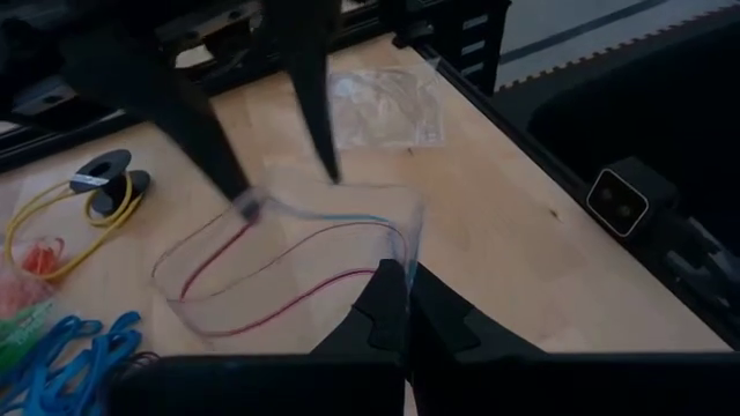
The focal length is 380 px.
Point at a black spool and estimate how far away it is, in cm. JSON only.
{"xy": [101, 175], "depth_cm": 40.1}
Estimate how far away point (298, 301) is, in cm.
30.9
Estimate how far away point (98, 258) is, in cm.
37.6
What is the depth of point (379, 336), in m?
0.063
